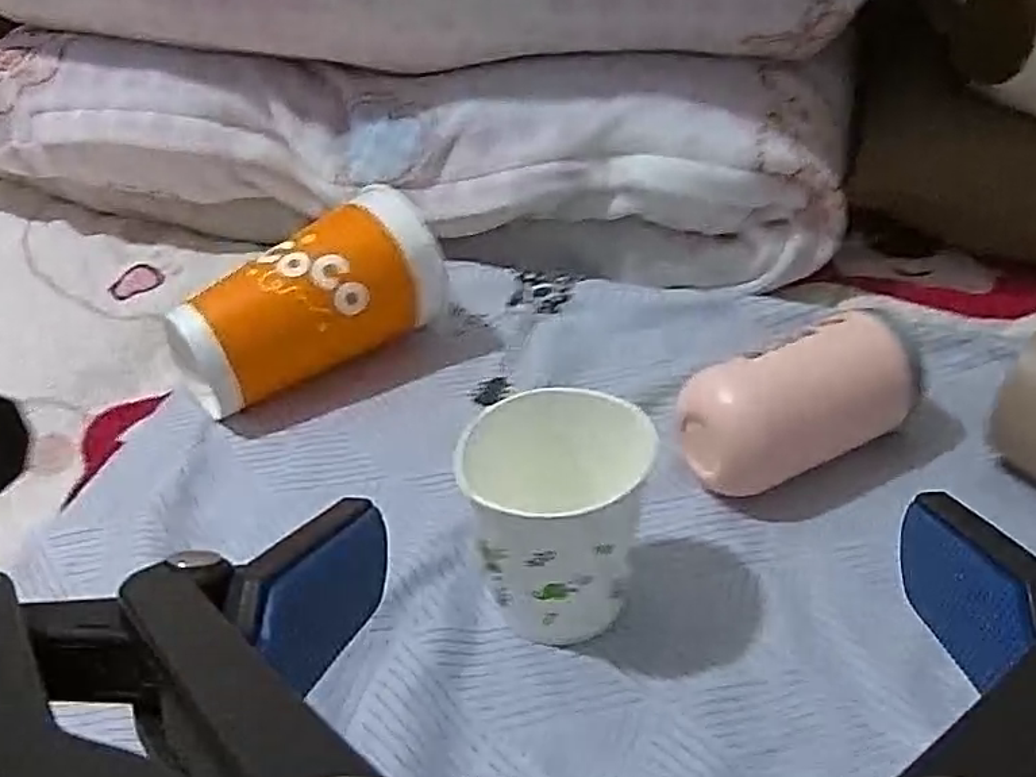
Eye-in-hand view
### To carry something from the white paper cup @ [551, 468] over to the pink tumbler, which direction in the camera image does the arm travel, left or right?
Right

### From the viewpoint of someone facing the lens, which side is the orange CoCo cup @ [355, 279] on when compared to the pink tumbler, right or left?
Right

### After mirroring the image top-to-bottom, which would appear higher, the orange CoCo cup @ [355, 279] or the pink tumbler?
The pink tumbler

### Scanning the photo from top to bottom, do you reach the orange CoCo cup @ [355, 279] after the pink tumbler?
No

